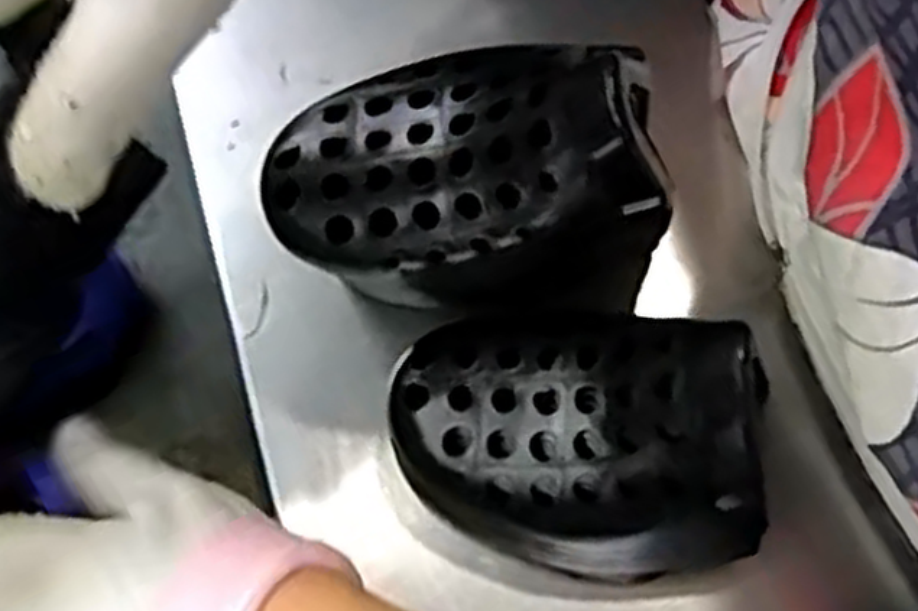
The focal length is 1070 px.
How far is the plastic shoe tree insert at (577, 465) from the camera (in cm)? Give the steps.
Endpoints: (391, 444), (760, 444)
True size ≈ 12.4 cm
Size in pixels = 760 − 391 = 369 px
Depth = focal length × true size / size in pixels = 1070 × 12.4 / 369 = 36.0 cm
